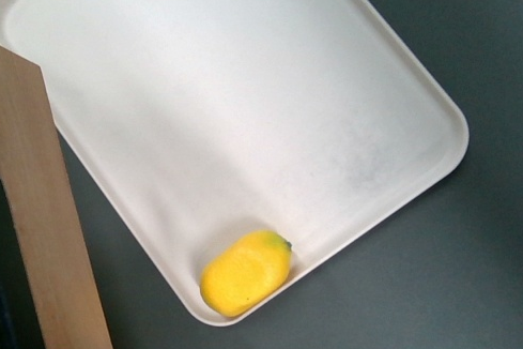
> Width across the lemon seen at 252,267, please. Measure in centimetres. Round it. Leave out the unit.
5
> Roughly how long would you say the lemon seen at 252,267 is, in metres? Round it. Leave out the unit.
0.08
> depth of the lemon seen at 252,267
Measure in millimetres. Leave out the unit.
313
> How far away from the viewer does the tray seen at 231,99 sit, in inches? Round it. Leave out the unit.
14
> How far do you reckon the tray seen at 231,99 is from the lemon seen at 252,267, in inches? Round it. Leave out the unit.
6
